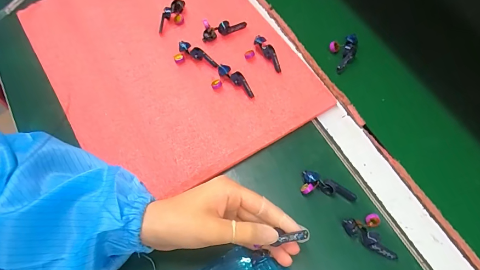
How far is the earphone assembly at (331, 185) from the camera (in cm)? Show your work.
Edges: (300, 186), (355, 195)
True size ≈ 5.5 cm
Size in pixels = √((355 - 300)² + (195 - 186)²) = 56 px
Focal length ≈ 320 px
Depth = focal length · true size / size in pixels = 320 · 5.5 / 56 = 31.4 cm
